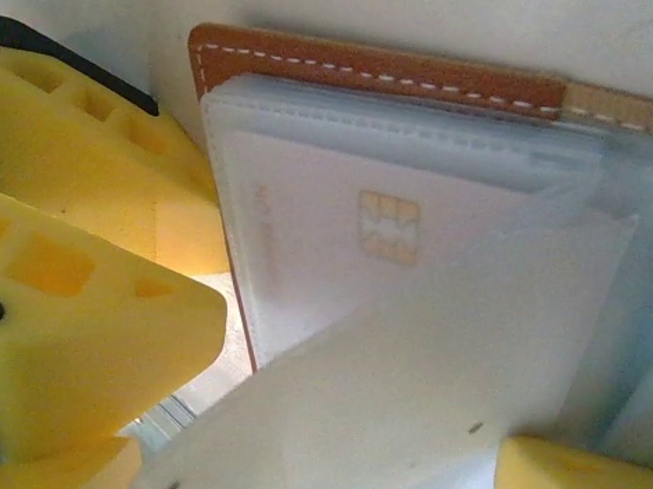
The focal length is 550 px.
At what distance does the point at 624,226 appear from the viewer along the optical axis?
0.065m

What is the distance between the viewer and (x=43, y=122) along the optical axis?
10.9cm

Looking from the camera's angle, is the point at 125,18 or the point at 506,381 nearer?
the point at 506,381

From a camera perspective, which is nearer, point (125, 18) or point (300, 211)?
point (300, 211)

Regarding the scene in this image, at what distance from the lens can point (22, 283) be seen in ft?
0.241

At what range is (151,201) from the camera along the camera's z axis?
4.56 inches

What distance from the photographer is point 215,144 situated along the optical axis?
8.9 cm

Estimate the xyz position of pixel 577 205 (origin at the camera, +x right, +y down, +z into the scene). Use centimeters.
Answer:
(2.9, -0.5, 6.4)

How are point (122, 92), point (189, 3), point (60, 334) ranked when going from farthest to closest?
point (122, 92), point (189, 3), point (60, 334)

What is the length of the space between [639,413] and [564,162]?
3.9 cm

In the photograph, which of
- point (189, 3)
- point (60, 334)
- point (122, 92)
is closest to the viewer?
point (60, 334)

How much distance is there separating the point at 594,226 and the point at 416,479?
5.3 centimetres

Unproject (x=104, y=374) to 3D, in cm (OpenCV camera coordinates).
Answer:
(-3.3, 1.9, 7.9)

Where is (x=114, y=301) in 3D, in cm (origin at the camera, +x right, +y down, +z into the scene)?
(-3.1, 0.8, 7.9)

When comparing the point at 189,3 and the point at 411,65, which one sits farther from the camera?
the point at 189,3

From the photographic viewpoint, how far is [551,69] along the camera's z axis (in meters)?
0.063

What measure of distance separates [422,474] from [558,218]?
5.1 centimetres

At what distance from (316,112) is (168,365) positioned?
47 mm

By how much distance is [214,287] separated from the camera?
0.143m

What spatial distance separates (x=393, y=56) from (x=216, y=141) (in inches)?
1.25

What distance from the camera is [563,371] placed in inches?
3.13

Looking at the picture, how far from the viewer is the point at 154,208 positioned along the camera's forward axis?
0.383 feet

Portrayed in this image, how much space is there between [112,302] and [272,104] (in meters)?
0.037
